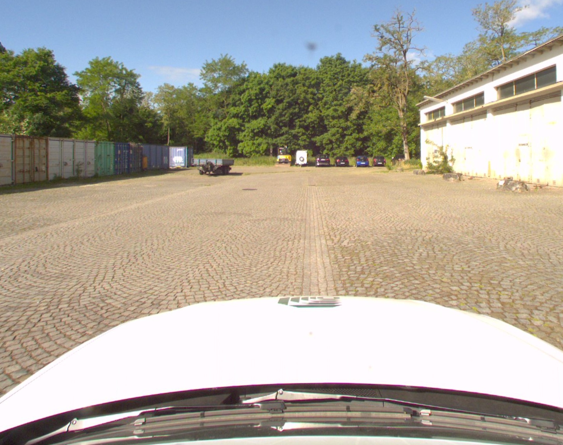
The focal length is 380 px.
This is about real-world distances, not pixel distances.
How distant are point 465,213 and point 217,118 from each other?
62.6m

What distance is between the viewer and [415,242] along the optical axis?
21.3ft

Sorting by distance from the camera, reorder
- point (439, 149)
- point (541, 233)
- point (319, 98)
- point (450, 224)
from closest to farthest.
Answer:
point (541, 233) < point (450, 224) < point (439, 149) < point (319, 98)

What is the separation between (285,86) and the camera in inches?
2344

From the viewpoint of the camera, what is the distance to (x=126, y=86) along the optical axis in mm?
58019

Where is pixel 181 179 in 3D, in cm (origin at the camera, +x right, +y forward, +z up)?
(-712, 2733, 314)

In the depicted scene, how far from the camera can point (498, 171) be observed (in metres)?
18.7

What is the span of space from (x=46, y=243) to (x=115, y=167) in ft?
77.8

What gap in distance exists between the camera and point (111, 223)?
9244mm

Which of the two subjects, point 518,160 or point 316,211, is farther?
point 518,160

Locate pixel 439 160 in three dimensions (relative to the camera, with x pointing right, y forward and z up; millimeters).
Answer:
(11865, 27397, 4568)

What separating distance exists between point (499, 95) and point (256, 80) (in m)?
46.7

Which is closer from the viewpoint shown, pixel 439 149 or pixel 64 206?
pixel 64 206

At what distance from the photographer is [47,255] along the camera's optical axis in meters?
6.28

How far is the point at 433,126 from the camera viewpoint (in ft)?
92.5

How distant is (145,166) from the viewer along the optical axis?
111 ft

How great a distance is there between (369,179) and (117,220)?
55.1 ft

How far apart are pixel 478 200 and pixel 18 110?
153ft

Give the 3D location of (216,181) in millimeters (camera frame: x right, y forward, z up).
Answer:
(-4438, 26555, 2925)

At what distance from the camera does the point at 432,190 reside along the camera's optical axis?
15183 millimetres

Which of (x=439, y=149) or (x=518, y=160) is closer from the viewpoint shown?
(x=518, y=160)

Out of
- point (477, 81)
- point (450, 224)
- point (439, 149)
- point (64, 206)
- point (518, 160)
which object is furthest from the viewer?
point (439, 149)

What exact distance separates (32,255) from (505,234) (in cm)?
786
